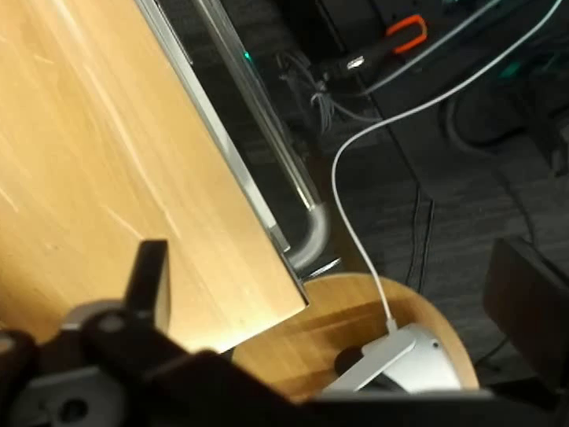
Query: distance camera the spot at column 21, row 78
Result: That's 0.482 m.
Query: depth of the bulky white plastic headset @ column 416, row 363
Result: The camera is 0.640 m from the bulky white plastic headset @ column 416, row 363.
Query: Quick one: depth of the spot at column 394, row 74?
Result: It's 0.657 m away.
Query: Q: distance between the bulky white plastic headset @ column 416, row 363 and the spot at column 415, row 114?
Result: It comes to 0.283 m.
Query: Estimate how far the spot at column 444, row 110 lies from the spot at column 394, row 74 in the physical scene.
Result: My estimate is 0.076 m.
Query: Which is farther out, the spot at column 490, row 241 or the spot at column 444, row 110?
Result: The farther one is the spot at column 490, row 241.
